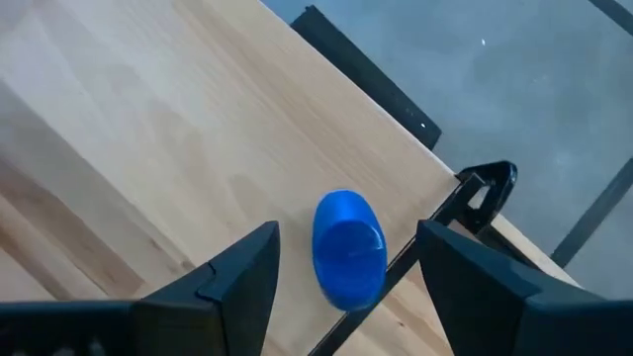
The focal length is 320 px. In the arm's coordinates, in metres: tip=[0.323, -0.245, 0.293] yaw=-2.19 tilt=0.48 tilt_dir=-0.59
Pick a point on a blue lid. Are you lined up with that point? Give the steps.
Blue lid: at (348, 238)
Going straight down, the gripper lands at: (344, 228)
Offset right in the picture ≈ 0.001 m
Offset up in the picture ≈ -0.005 m
Picture right, in the arm's axes = (cos(yaw), sin(yaw)) = (cos(-2.19), sin(-2.19)) = (-0.580, -0.814)
Picture up, in the arm's axes = (-sin(yaw), cos(yaw)) = (0.814, -0.580)
Move = offset right · picture right + offset up · picture up = 0.001 · (-0.580, -0.814) + (-0.005) · (0.814, -0.580) = (-0.005, 0.002) m
Target = tip + move = (0.323, -0.245) + (-0.005, 0.002) = (0.318, -0.243) m
Length of the move = √((-0.005)² + 0.002²) = 0.005 m
Lined up (within 0.02 m)? 0.005 < 0.02, so yes
